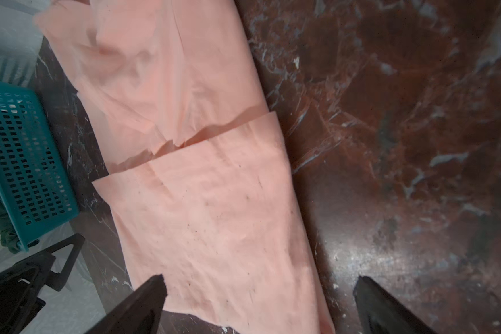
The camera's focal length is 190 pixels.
The left/right gap between the gripper fingers and the cloth at column 156, row 60 measures 9.5 centimetres left.
In the wrist camera image, the vertical offset of the cloth at column 156, row 60 from the gripper's pointing line is 9.5 centimetres up.
Projected onto the approach axis, the distance from the fingertips to the cloth at column 156, row 60 comes to 15.2 centimetres.
